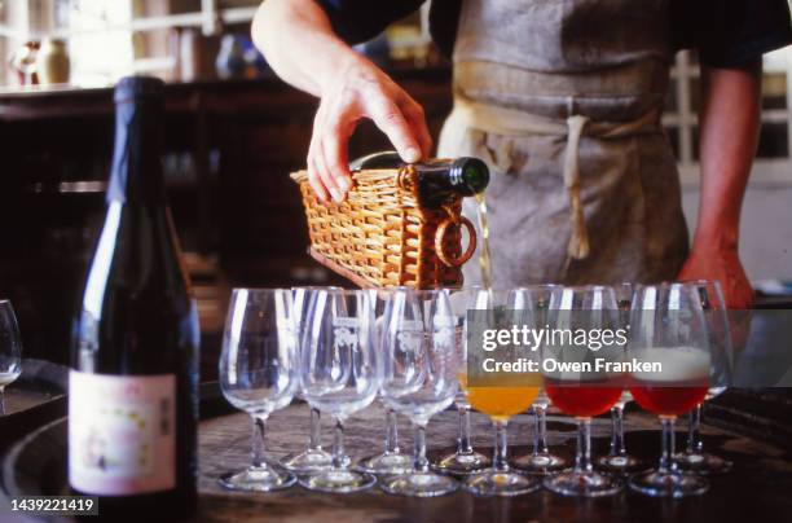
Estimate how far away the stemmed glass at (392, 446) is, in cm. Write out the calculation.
Edges: (389, 290), (370, 472)
Real span ≈ 22.0 cm
Apparent span = √((389 - 370)² + (472 - 290)²) = 183 px
Focal length ≈ 880 px
Distance = focal length · real span / apparent span = 880 · 22.0 / 183 = 105.8 cm
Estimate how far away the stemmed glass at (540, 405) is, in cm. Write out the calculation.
Edges: (530, 285), (539, 473)
Real span ≈ 23.4 cm
Apparent span = √((539 - 530)² + (473 - 285)²) = 188 px
Distance = focal length · real span / apparent span = 880 · 23.4 / 188 = 109.5 cm
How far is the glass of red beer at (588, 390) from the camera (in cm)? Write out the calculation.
Edges: (583, 285), (583, 496)
Real span ≈ 25.1 cm
Apparent span = 496 - 285 = 211 px
Distance = focal length · real span / apparent span = 880 · 25.1 / 211 = 104.7 cm
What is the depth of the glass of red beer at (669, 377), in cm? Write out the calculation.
Edges: (669, 283), (669, 496)
Real span ≈ 25.8 cm
Apparent span = 496 - 283 = 213 px
Distance = focal length · real span / apparent span = 880 · 25.8 / 213 = 106.6 cm
